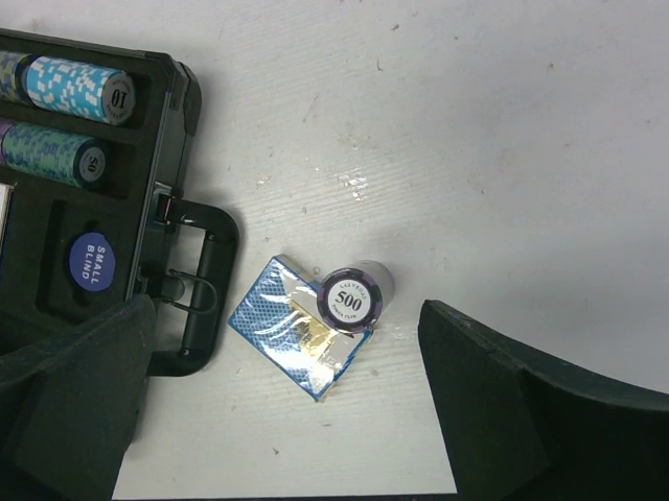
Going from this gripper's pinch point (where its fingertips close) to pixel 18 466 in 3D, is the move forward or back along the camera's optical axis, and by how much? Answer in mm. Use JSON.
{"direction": "back", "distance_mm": 78}

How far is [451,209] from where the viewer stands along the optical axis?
12.82 inches

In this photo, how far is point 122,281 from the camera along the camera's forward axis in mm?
322

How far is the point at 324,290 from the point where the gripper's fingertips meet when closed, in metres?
0.13

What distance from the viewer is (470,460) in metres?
0.11

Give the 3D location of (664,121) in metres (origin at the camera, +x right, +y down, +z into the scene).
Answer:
(0.204, -0.080, 0.298)

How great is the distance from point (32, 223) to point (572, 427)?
38.5cm

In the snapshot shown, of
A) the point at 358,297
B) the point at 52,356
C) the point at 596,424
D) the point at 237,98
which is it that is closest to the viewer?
the point at 596,424

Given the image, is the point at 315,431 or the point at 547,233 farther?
the point at 315,431

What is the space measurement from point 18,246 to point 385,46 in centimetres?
32.4

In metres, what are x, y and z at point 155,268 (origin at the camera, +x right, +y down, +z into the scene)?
(-0.137, 0.014, 0.337)

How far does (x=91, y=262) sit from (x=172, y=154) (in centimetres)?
11.2

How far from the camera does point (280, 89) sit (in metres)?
0.35

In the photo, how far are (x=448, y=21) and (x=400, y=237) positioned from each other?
0.504 ft

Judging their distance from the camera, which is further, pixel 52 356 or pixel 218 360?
pixel 218 360

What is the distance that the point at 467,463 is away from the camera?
0.11m

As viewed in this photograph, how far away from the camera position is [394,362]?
33.9 centimetres

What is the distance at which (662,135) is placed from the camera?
29.8 cm

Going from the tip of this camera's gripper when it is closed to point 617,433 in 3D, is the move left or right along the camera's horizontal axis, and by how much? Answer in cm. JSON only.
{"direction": "right", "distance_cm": 5.3}

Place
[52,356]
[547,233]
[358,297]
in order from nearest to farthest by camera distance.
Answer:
[52,356] → [358,297] → [547,233]

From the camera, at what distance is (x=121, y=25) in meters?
0.37

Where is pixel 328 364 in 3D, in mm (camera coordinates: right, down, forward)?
(-5, 82, 327)

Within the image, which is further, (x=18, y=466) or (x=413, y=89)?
(x=413, y=89)

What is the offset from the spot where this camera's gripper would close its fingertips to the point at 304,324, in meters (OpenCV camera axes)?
(-0.006, 0.035, 0.180)

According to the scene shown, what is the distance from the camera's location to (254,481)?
14.44 inches

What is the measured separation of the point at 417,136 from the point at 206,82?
174 millimetres

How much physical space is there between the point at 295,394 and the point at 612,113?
29.4 centimetres
